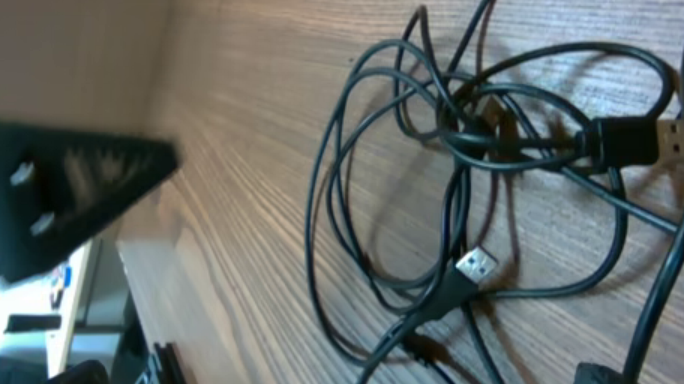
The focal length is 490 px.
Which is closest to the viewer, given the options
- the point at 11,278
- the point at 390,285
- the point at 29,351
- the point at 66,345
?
the point at 11,278

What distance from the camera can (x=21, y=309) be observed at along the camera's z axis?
6.858 ft

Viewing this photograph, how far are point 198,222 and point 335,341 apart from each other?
279mm

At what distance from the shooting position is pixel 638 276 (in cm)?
15.6

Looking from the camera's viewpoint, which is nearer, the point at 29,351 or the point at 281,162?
the point at 281,162

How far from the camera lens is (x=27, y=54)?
71.1cm

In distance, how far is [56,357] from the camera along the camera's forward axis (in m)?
2.06

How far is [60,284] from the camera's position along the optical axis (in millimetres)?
2039

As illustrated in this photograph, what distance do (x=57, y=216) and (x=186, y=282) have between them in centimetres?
33.9

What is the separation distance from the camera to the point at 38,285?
6.798 feet

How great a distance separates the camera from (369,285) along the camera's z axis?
268mm

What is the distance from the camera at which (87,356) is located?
2.42 m

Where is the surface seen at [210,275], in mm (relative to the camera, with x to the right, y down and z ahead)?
(-125, 80, 464)

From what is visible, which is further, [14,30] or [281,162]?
[14,30]

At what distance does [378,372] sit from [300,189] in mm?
144

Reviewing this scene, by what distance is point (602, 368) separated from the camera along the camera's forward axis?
0.09 meters

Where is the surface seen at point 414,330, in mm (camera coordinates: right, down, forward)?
(35, 67, 233)

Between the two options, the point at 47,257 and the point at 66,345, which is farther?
the point at 66,345

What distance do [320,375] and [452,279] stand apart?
0.13 m

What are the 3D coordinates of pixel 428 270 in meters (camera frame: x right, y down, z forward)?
(0.042, 0.038, 0.232)

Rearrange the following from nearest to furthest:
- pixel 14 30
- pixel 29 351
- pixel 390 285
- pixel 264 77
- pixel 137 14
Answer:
pixel 390 285
pixel 264 77
pixel 14 30
pixel 137 14
pixel 29 351

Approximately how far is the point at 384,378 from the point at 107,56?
0.71 meters

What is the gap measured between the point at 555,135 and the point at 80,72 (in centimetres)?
75.6
